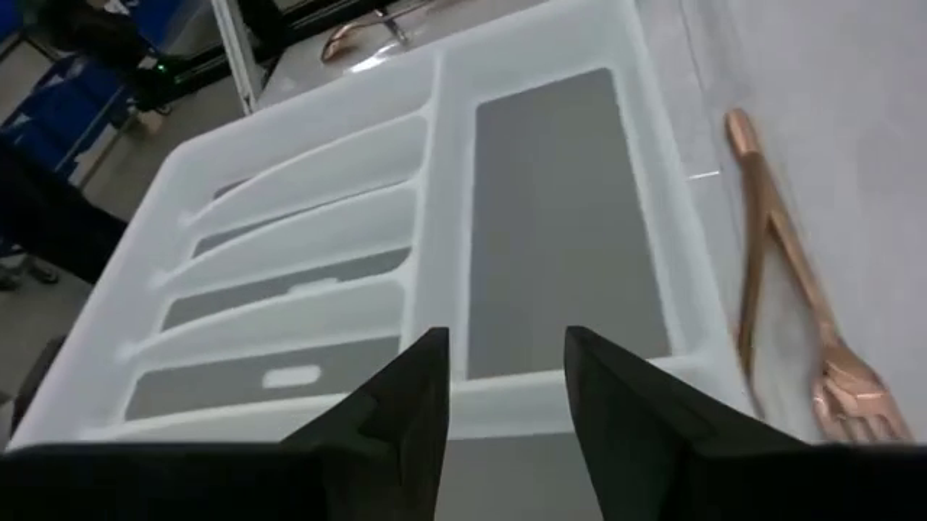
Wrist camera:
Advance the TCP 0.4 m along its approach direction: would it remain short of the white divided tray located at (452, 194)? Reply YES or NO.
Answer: NO.
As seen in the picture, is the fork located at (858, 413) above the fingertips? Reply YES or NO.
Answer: NO.
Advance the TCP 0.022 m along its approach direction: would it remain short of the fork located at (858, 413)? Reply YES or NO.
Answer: YES.
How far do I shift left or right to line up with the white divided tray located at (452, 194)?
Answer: Left by 0.018 m.
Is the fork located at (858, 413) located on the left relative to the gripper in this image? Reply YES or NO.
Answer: NO.
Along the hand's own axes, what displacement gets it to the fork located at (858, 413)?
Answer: Right by 0.127 m, then down by 0.051 m, then forward by 0.039 m.
